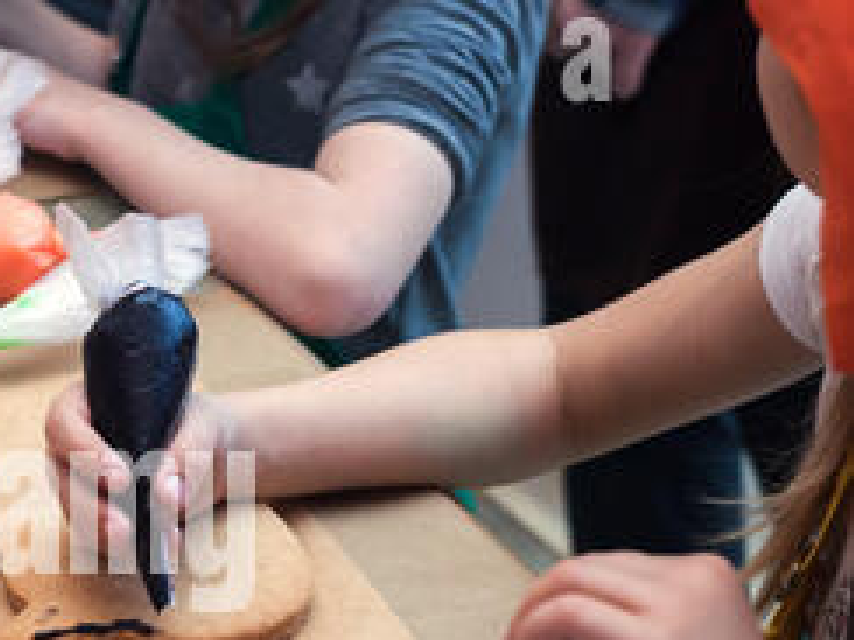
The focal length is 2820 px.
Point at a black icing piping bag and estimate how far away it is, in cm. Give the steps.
Location: (134, 375)
Edge pixels: (68, 211), (162, 606)
Span in the image = √((162 − 68)² + (606 − 211)²) = 406 px
Physical span ≈ 15.1 cm
Depth = focal length × physical span ÷ span in the image = 2820 × 15.1 ÷ 406 = 104.9 cm
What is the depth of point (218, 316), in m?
1.28
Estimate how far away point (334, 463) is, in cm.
111.8
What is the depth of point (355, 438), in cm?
112.1
